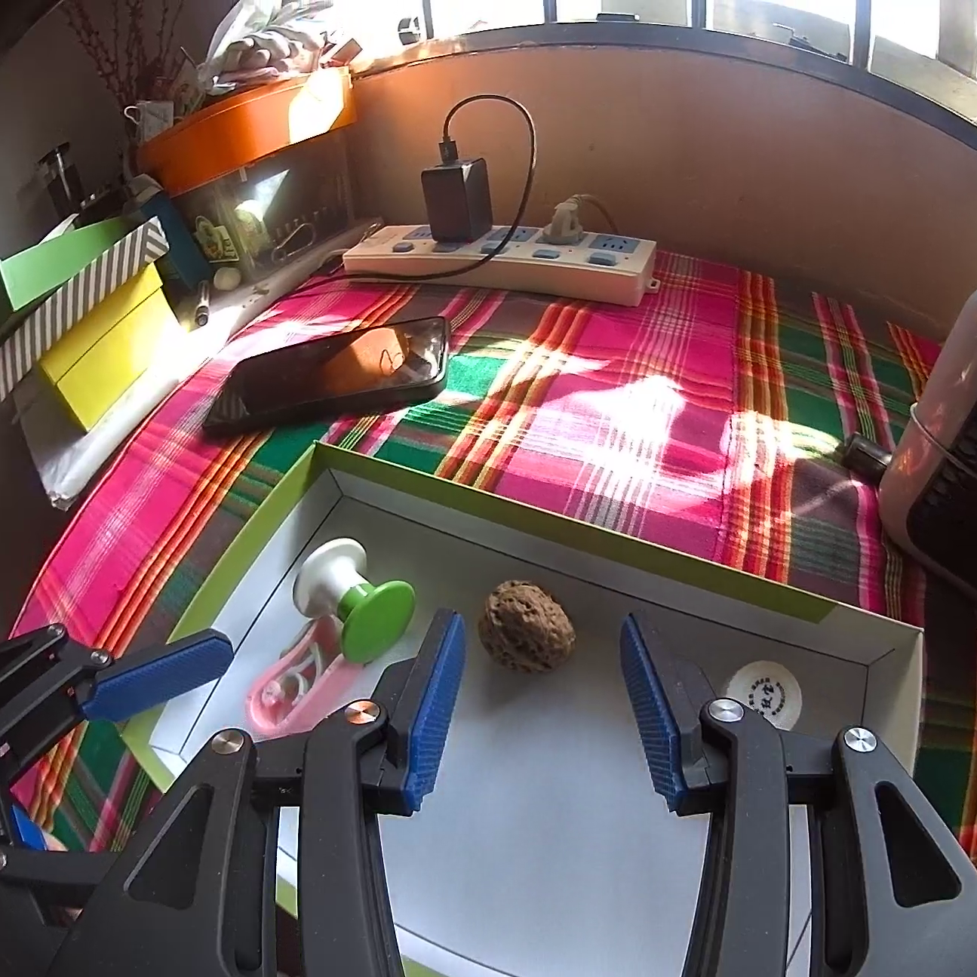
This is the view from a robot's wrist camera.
1. If a laser pointer's dot moved from the white round bottle cap at pixel (766,686) to the walnut on a screen displaying this picture, would it travel left or right?
left
2. If this photo were flipped left-to-right, on which side would the spool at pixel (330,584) appear, left or right?
right
3. Hooking the white round bottle cap at pixel (766,686) and towing it rightward across the picture would take it which way, toward the centre or away from the centre?
away from the centre
4. If this photo were rotated a quarter turn counterclockwise, would the spool end up below or above the walnut?
below
